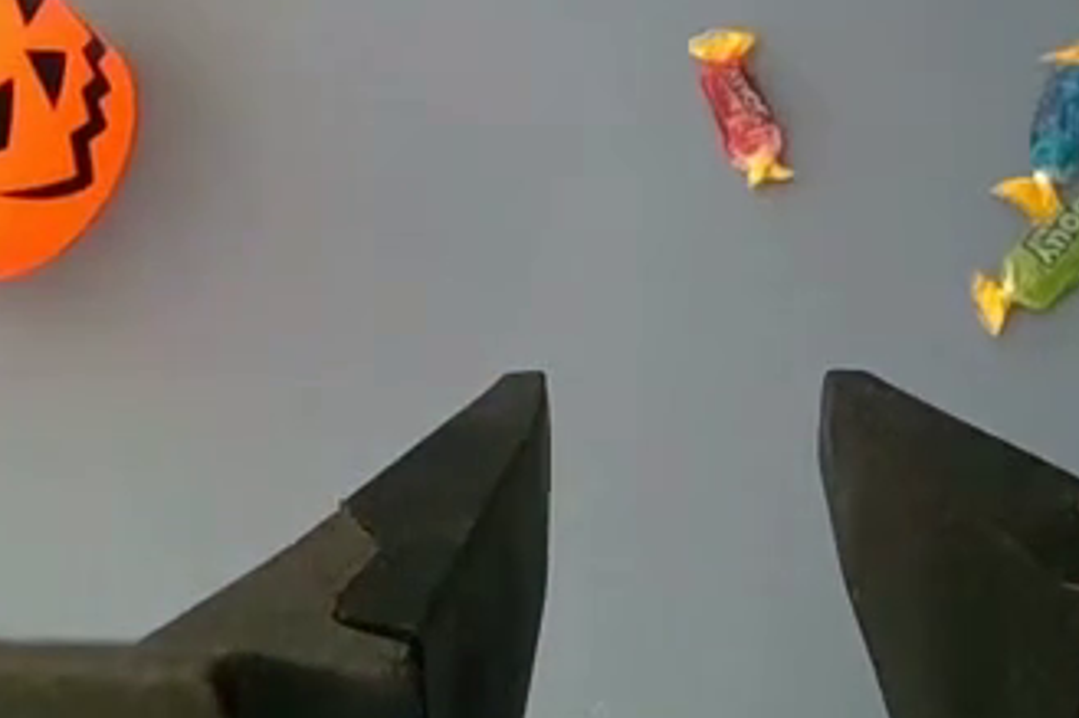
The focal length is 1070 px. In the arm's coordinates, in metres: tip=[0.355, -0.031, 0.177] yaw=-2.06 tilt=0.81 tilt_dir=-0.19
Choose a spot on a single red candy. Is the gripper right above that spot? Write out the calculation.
Single red candy: pixel (746, 109)
Spot straight below the gripper: (850, 601)
Error right in the image ≈ -0.015 m
Error up in the image ≈ 0.138 m
Image right, in the arm's axes = (cos(yaw), sin(yaw)) = (cos(-2.06), sin(-2.06)) = (-0.470, -0.883)
Image up, in the arm's axes = (-sin(yaw), cos(yaw)) = (0.883, -0.470)
Move = error right · image right + error up · image up = -0.015 · (-0.470, -0.883) + 0.138 · (0.883, -0.470) = (0.129, -0.052) m
Target = tip + move = (0.355, -0.031) + (0.129, -0.052) = (0.484, -0.083) m
Distance to move = √(0.129² + (-0.052)²) = 0.139 m
Lined up (within 0.02 m)? 0.139 ≥ 0.02, so no
